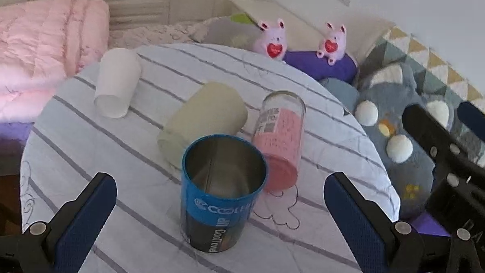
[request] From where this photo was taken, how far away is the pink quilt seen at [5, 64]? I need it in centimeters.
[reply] Somewhere near 63.1 cm.
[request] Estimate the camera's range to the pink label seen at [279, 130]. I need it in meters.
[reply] About 0.285 m.
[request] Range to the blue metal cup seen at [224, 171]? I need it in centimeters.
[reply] About 21.9 cm.
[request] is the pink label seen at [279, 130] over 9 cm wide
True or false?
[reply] false
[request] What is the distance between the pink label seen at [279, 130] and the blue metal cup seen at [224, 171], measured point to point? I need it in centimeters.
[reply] Best guess: 9.7 cm.
